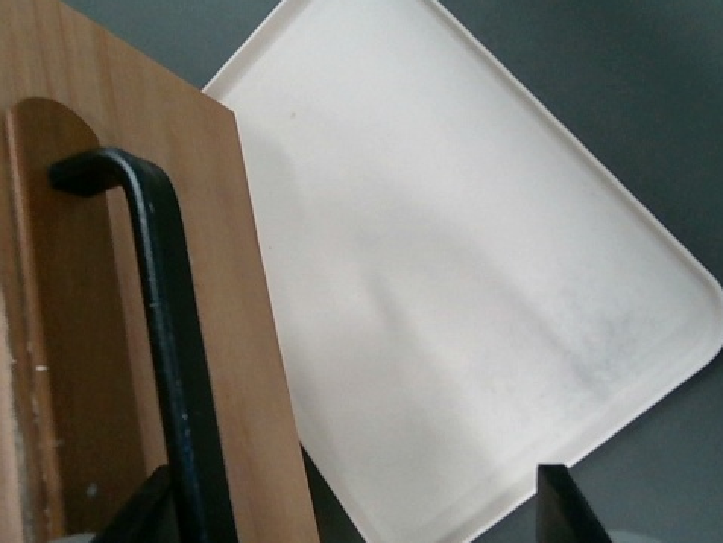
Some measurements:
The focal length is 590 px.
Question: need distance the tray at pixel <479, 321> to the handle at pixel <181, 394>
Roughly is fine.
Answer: roughly 263 millimetres

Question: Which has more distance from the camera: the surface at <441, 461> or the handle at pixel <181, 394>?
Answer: The surface at <441, 461> is further away.

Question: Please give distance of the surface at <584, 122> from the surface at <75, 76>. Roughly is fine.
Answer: Straight line: 287 millimetres.

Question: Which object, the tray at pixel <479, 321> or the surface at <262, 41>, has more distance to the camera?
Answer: The surface at <262, 41> is deeper.

